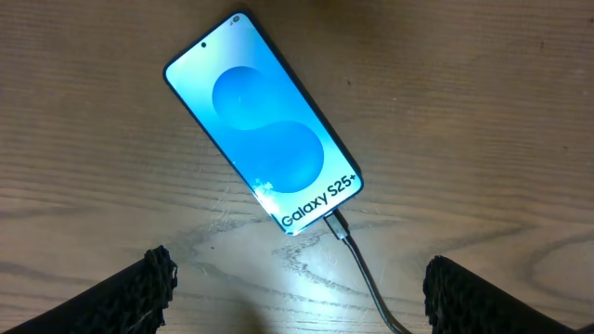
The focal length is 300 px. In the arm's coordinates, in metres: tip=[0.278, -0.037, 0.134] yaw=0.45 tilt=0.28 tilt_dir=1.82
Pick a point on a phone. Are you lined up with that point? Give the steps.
Phone: pixel (232, 80)
Spot straight below the gripper: (288, 178)
Error right in the image ≈ -0.039 m
Error up in the image ≈ 0.071 m
Image right, in the arm's axes = (cos(yaw), sin(yaw)) = (cos(0.45), sin(0.45)) = (0.900, 0.435)
Image up, in the arm's axes = (-sin(yaw), cos(yaw)) = (-0.435, 0.900)
Move = error right × image right + error up × image up = -0.039 × (0.900, 0.435) + 0.071 × (-0.435, 0.900) = (-0.066, 0.047) m
Goal = tip + move = (0.278, -0.037) + (-0.066, 0.047) = (0.212, 0.010) m
Distance to move = √((-0.066)² + 0.047²) = 0.081 m
Lined up (within 0.02 m)? 0.081 ≥ 0.02, so no
